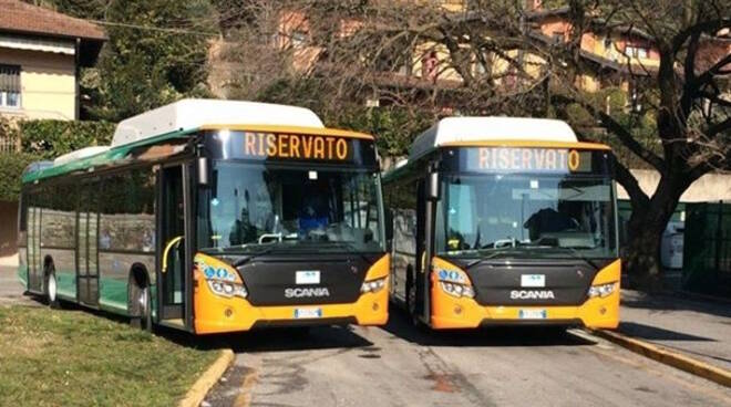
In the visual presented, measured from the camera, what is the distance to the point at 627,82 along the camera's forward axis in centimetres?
2605

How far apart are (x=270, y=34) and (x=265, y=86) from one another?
4.29ft

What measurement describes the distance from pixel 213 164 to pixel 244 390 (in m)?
3.17

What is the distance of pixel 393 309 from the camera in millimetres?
18203

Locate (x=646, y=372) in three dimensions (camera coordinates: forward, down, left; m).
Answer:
(10.71, 2.00, -3.32)

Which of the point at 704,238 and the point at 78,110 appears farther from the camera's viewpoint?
the point at 78,110

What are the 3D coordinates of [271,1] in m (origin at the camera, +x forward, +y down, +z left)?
(22.33, -4.99, 2.31)

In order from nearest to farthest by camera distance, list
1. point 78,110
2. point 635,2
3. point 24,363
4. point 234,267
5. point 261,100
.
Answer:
point 24,363
point 234,267
point 635,2
point 261,100
point 78,110

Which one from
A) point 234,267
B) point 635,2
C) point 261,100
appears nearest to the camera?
point 234,267

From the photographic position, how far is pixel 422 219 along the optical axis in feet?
44.0

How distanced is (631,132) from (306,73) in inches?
501

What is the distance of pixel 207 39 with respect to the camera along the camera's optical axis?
117 feet

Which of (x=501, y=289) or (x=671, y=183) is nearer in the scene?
(x=501, y=289)

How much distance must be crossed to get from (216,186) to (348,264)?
6.43 ft

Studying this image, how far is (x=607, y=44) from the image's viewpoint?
77.8ft

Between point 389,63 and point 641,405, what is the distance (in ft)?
46.0

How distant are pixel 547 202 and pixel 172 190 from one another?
507cm

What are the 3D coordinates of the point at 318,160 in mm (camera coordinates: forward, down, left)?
(11711, -552, 609)

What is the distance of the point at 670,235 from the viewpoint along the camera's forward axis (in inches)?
1184

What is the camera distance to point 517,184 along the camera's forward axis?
40.5 ft

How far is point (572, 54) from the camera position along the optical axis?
70.6ft

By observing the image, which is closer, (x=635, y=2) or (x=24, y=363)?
(x=24, y=363)

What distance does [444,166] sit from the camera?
40.3ft
